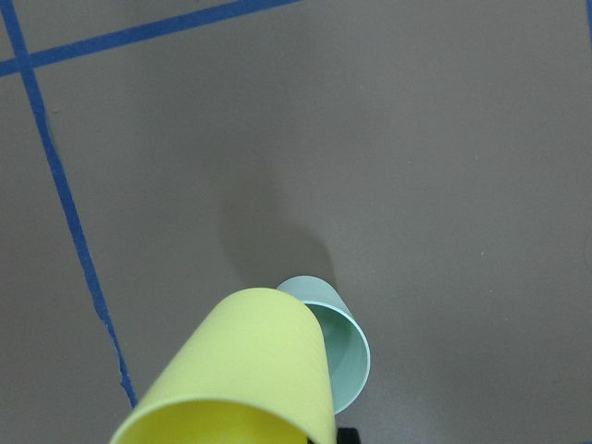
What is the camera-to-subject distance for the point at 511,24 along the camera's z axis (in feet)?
0.98

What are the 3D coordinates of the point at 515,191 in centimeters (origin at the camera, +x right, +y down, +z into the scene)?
(16.5, -2.1, 32.0)

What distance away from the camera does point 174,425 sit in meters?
0.15

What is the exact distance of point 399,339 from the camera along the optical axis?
13.40 inches

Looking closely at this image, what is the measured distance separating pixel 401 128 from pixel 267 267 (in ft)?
0.48

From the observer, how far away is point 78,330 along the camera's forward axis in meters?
0.34

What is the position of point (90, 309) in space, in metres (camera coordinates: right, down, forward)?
(-0.164, 0.071, 0.338)

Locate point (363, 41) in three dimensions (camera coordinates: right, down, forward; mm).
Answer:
(48, -127, 303)

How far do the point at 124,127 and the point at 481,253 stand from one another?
0.937 feet

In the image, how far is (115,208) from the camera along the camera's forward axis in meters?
0.33

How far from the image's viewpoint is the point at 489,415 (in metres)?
0.35

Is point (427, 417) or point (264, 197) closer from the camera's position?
point (264, 197)

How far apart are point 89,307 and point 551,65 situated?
1.289 feet

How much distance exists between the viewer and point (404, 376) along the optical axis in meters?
0.35

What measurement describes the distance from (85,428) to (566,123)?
450 mm

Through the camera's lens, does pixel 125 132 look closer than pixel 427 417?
Yes

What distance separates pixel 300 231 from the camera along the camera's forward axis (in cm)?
32.6

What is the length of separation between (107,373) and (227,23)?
0.29m

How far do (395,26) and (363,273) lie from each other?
0.596 ft

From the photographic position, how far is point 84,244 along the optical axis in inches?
12.97

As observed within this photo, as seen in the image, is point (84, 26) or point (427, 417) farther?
point (427, 417)
